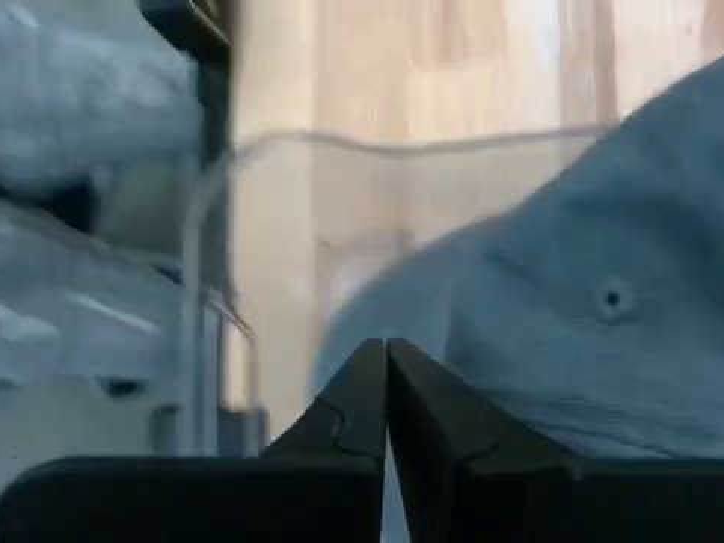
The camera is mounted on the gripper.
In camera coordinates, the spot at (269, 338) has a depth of 23.9 cm.
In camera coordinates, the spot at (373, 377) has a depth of 8.2 cm.
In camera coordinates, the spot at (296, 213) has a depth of 24.2 cm.
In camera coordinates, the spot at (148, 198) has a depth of 100.7 cm.
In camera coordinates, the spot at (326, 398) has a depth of 7.4 cm.
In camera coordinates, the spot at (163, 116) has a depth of 61.6 cm.
